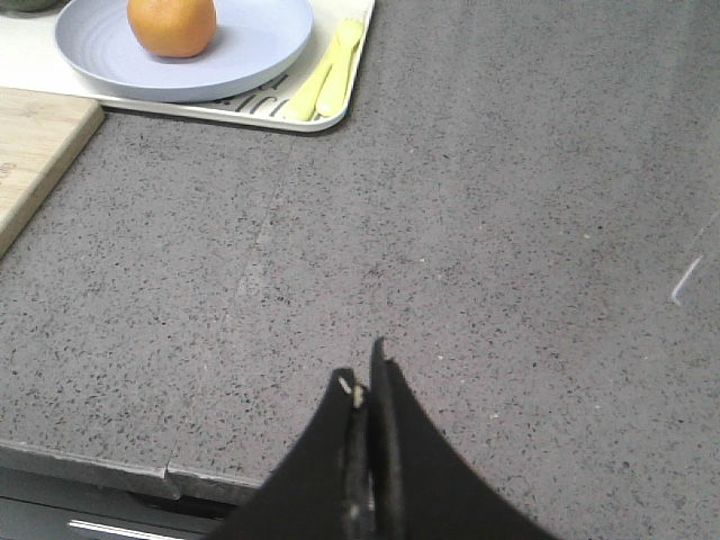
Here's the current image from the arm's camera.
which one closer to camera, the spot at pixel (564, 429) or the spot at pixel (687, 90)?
The spot at pixel (564, 429)
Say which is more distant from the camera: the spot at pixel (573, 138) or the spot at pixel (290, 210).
The spot at pixel (573, 138)
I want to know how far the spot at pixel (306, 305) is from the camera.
34.4 centimeters
